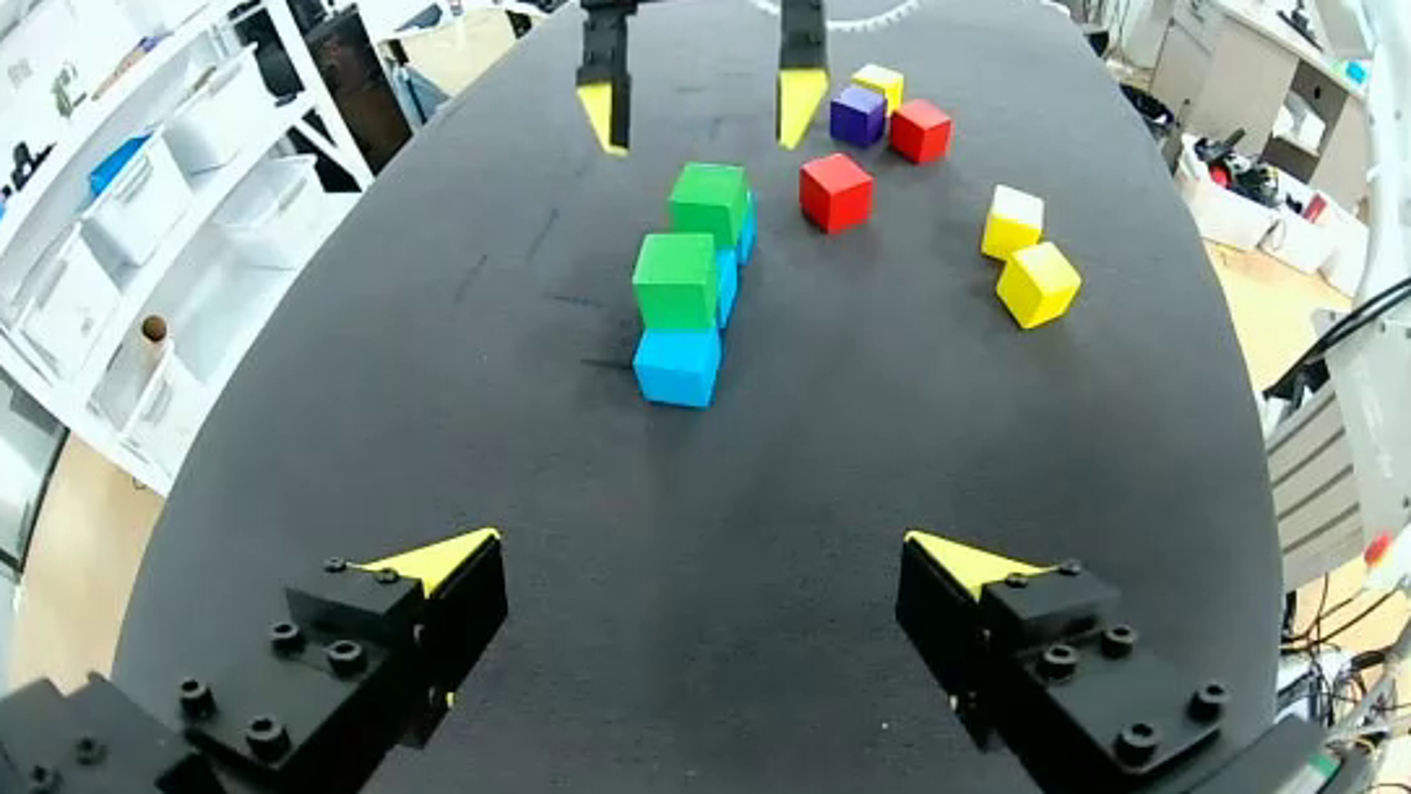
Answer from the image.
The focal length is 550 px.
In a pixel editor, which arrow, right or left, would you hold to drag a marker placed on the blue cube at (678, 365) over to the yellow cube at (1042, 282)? right
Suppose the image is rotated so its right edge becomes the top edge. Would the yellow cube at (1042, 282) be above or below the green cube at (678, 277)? above
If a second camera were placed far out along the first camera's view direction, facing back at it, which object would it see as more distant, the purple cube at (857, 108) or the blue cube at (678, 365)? the blue cube
